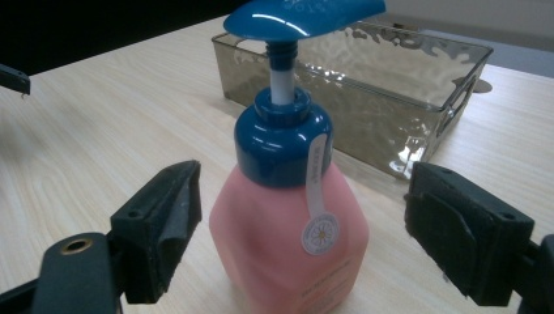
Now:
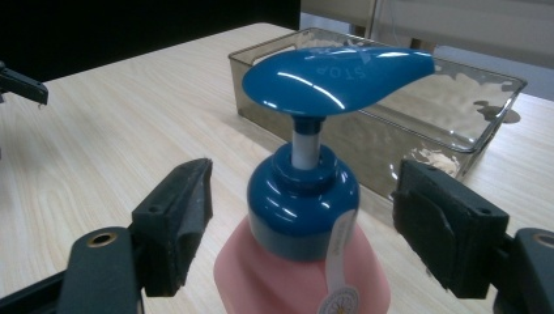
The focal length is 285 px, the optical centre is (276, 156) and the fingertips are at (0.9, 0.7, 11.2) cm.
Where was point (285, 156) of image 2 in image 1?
[265, 97]
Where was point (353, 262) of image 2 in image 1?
[331, 193]
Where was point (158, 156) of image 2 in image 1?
[149, 140]
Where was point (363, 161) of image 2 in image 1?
[346, 131]
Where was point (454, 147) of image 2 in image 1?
[424, 107]
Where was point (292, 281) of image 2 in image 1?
[278, 209]
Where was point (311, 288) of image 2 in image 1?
[295, 214]
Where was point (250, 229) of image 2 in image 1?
[239, 171]
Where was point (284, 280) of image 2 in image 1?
[271, 209]
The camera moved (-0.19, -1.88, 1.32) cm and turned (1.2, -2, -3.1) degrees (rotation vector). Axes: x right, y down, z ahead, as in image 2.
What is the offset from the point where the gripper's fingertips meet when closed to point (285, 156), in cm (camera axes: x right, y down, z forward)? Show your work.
Same point in image 1: (265, 97)
Lens distortion: small
With the camera's turn undone = (265, 97) rotated by (-1.2, 2, 3.1) degrees = (278, 103)
Shift in y = 103 - 156 = -53 px
Pixels from centre = 103 - 156 = -53 px
Depth = (focal length * move down - pixels from centre * move ahead) / shift = (285 * (-1.88) - (-53) * 1.32) / (-53) = (-535.8 - (-69.96)) / (-53) = -465.84 / (-53) = 8.8 cm
Right of the camera = (x - centre x) * depth / focal length = (285 - 276) * 8.8 / 285 = 0.3 cm
Down from the camera = (y - centre y) * depth / focal length = (156 - 156) * 8.8 / 285 = 0.0 cm
From the fingertips = (right, down, depth) - fingertips = (0.3, 0.0, 8.8) - (0.9, 0.7, 11.2) = (-0.6, -0.7, -2.4) cm
Would the fingertips close on that exact spot? maybe
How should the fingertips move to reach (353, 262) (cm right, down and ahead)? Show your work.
Same point in image 1: (331, 193)
Lens distortion: small
With the camera's turn undone = (331, 193) rotated by (-1.2, 2, 3.1) degrees = (339, 203)
Shift in y = 203 - 262 = -59 px
Pixels from centre = 203 - 156 = 47 px
Depth = (focal length * move down - pixels from centre * move ahead) / shift = (285 * (-1.88) - 47 * 1.32) / (-59) = (-535.8 - 62.04) / (-59) = -597.84 / (-59) = 10.1 cm
Right of the camera = (x - centre x) * depth / focal length = (353 - 276) * 10.1 / 285 = 2.7 cm
Down from the camera = (y - centre y) * depth / focal length = (262 - 156) * 10.1 / 285 = 3.8 cm
From the fingertips = (right, down, depth) - fingertips = (2.7, 3.8, 10.1) - (0.9, 0.7, 11.2) = (1.8, 3.1, -1.1) cm
Would the fingertips close on that exact spot? no
